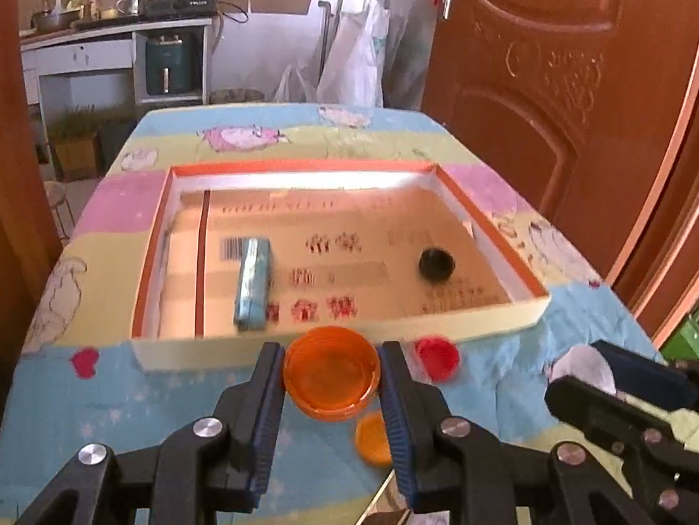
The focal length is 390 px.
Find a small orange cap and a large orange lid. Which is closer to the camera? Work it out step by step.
Small orange cap: pixel (372, 436), depth ~ 19.6 cm
Large orange lid: pixel (330, 380), depth ~ 11.6 cm
Comparison: 11.6 < 19.6
Closer to the camera: large orange lid
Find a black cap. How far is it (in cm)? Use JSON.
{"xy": [436, 264], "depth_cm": 31.3}
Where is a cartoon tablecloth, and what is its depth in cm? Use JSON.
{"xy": [134, 392], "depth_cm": 20.3}
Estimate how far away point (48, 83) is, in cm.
134.4
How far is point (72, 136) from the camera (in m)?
1.54
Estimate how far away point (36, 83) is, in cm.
126.6
